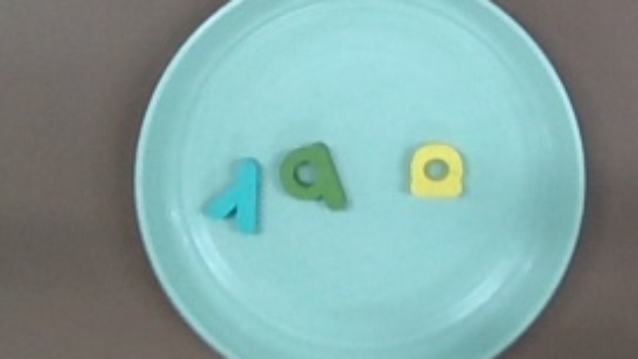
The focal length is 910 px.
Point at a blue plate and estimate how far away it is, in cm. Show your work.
Position in the image: (376, 299)
Endpoints: (137, 180), (582, 180)
Span in the image = 582 − 137 = 445 px
Physical span ≈ 19.9 cm
Depth = focal length × physical span ÷ span in the image = 910 × 19.9 ÷ 445 = 40.7 cm
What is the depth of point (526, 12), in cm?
41.8
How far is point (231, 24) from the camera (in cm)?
39.4
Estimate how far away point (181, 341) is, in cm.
44.1
